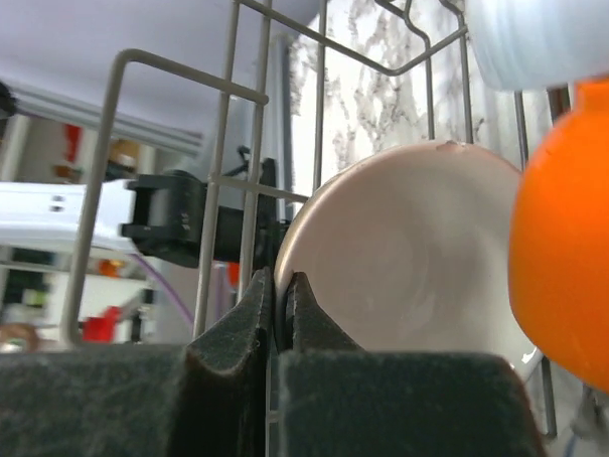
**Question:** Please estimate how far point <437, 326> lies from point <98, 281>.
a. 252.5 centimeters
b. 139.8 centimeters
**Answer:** a

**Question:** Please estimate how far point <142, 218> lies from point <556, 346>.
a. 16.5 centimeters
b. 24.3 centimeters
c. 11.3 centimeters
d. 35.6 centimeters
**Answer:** d

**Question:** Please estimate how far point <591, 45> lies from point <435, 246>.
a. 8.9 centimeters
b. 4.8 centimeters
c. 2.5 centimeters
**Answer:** a

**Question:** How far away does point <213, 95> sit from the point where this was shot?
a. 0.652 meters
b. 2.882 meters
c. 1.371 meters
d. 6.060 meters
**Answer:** a

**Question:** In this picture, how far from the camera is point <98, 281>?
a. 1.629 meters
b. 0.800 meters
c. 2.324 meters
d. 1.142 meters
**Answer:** c

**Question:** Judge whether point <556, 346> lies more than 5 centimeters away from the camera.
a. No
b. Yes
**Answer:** b

